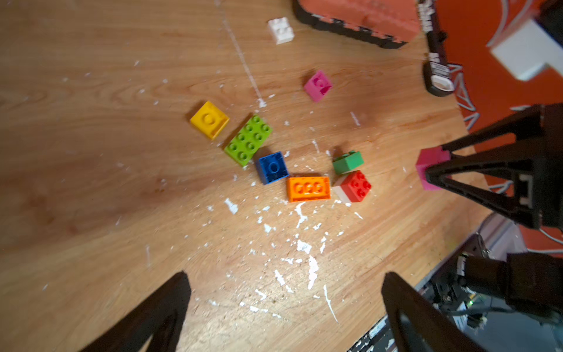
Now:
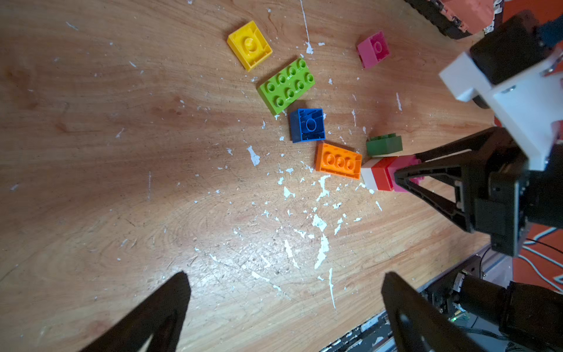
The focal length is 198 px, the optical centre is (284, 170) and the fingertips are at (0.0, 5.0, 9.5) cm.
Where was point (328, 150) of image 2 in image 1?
[297, 181]
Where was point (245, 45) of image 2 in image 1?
[205, 121]
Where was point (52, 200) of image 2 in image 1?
[74, 289]
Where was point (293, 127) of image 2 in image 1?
[261, 172]
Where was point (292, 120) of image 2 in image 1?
[258, 167]
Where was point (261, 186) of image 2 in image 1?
[243, 229]
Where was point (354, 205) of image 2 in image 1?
[334, 221]
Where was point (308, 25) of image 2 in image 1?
[257, 85]
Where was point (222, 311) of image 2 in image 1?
[230, 349]
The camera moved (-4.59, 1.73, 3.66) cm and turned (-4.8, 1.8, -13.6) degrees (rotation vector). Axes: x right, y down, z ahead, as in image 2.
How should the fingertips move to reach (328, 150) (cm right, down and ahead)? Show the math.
Same point in image 1: (297, 181)
Lens distortion: small
Corrected for the turn = (297, 181) rotated by (4.8, -1.8, 13.6) degrees = (290, 167)
Disparity in x = 290 − 328 = -38 px
Pixels from centre = 290 − 284 = 6 px
Depth = (focal length × move right − pixels from centre × move ahead) / disparity = (198 × (-4.59) − 6 × 3.66) / (-38) = (-908.82 − 21.96) / (-38) = -930.78 / (-38) = 24.5 cm
Right of the camera ≈ 5.4 cm
Down from the camera ≈ -2.3 cm
Offset = (right, down, depth) − fingertips = (5.4, -2.3, 24.5) − (0.0, 5.0, 9.5) = (5.4, -7.3, 15.0) cm
Is that point where the fingertips would close? no
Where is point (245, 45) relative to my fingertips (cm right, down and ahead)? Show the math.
Same point in image 1: (205, 121)
Lens distortion: small, but non-square pixels can throw off triangulation
Depth by eye ≈ 18.8 cm
Right of the camera ≈ -3.8 cm
Down from the camera ≈ -11.1 cm
Offset = (right, down, depth) − fingertips = (-3.8, -11.1, 18.8) − (0.0, 5.0, 9.5) = (-3.8, -16.1, 9.3) cm
Is that point where the fingertips would close? no
